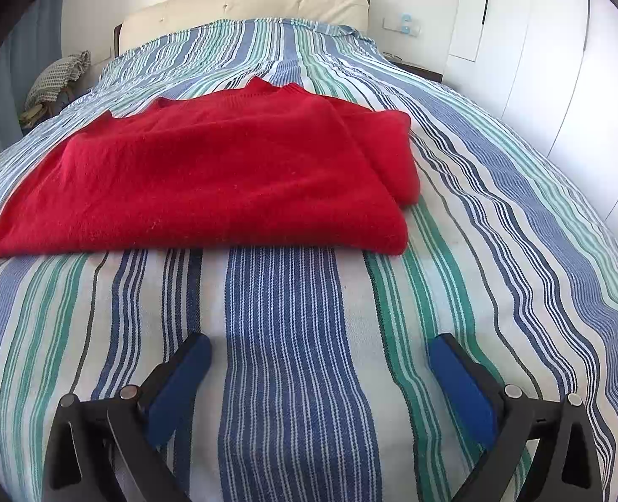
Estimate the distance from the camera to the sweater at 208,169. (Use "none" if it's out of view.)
Depth: 12.9 centimeters.
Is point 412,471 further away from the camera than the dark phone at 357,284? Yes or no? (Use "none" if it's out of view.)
none
